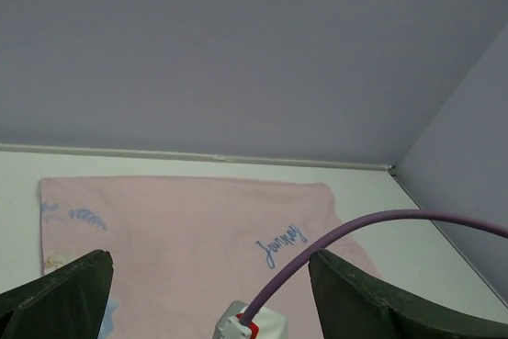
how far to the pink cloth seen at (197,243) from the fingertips 44.9 cm
